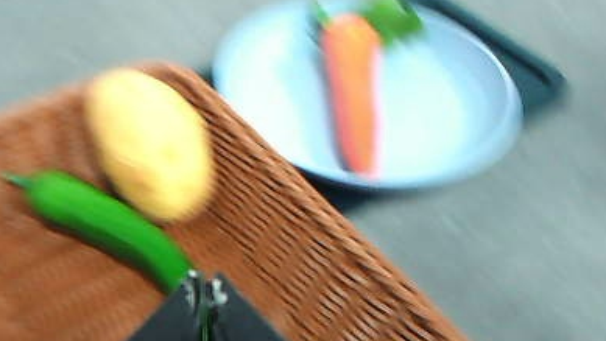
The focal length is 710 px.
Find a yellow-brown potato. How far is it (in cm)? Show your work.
Position in the image: (150, 134)
Endpoints: (128, 68), (178, 219)
Apparent size = sqrt((178 - 128)^2 + (219 - 68)^2) = 159 px
Actual size: about 9.2 cm
Depth = focal length * actual size / apparent size = 710 * 9.2 / 159 = 41.1 cm
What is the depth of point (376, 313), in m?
0.339
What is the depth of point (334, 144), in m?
0.480
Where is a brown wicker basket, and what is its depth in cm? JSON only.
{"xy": [31, 305], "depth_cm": 38.0}
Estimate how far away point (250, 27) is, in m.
0.571
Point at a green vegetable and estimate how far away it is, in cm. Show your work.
Position in the image: (77, 207)
Endpoints: (87, 240), (111, 199)
Apparent size = sqrt((111 - 87)^2 + (240 - 199)^2) = 48 px
Actual size: about 2.8 cm
Depth = focal length * actual size / apparent size = 710 * 2.8 / 48 = 41.4 cm
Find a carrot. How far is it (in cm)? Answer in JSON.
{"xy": [351, 41], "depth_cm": 50.9}
